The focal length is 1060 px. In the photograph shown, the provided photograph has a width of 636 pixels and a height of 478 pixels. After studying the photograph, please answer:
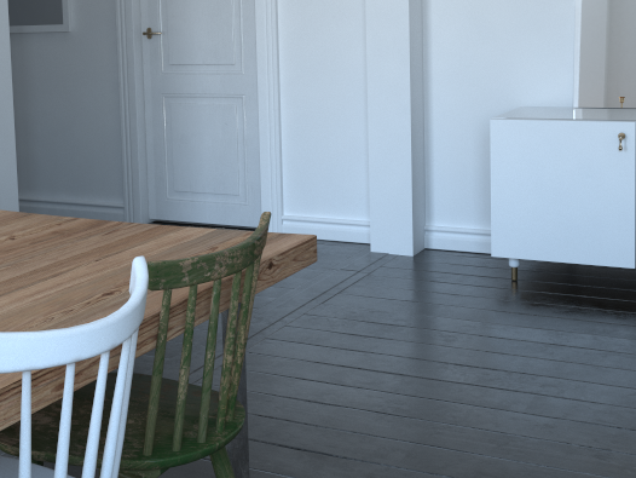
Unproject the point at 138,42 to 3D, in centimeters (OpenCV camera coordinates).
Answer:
(-104, -113, 605)

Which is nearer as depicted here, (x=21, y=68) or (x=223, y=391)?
(x=223, y=391)

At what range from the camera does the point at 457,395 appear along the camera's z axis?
353 centimetres

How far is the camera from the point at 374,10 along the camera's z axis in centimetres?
519

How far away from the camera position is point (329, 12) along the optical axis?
551 cm

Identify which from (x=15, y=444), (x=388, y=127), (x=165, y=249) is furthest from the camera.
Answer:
(x=388, y=127)

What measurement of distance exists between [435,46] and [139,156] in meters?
1.90

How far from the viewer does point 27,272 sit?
2.21m

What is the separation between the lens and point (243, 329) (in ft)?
6.86

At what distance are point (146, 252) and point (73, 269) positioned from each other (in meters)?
0.20

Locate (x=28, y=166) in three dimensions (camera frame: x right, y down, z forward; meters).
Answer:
(-1.81, -0.45, 6.54)

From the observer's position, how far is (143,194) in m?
6.22

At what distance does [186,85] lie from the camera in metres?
6.01

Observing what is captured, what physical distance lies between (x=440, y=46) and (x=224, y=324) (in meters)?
3.19

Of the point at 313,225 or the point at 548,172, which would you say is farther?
the point at 313,225

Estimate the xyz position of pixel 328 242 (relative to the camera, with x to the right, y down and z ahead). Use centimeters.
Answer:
(5, 2, 572)

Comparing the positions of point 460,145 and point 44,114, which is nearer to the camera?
point 460,145

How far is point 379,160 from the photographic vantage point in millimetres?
5352

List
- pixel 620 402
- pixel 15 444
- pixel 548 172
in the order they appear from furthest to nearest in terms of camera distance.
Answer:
pixel 548 172, pixel 620 402, pixel 15 444

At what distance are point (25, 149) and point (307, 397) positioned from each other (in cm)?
366

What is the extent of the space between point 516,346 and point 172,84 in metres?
2.87

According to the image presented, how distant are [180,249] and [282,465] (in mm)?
883

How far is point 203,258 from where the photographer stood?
6.18ft
